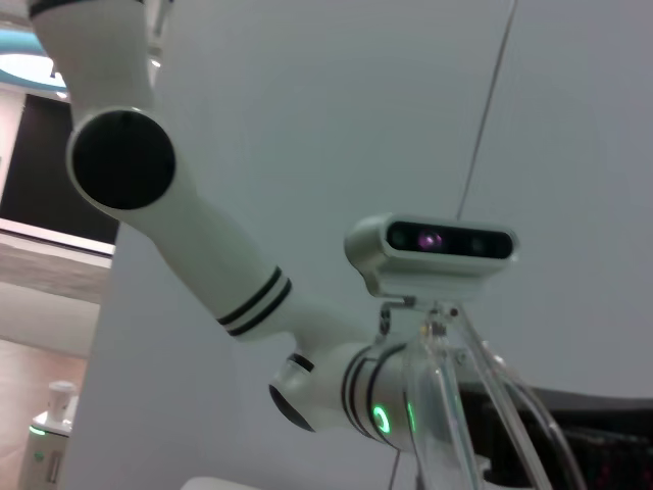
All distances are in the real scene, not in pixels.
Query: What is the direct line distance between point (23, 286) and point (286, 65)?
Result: 398.5 cm
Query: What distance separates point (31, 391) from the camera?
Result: 272.4 cm, roughly.
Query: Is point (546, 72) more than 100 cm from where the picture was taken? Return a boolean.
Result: false
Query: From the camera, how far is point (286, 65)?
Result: Estimated at 70.4 cm.
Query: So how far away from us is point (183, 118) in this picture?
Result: It's about 71.1 cm away.
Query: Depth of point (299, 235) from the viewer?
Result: I'd say 70.6 cm.
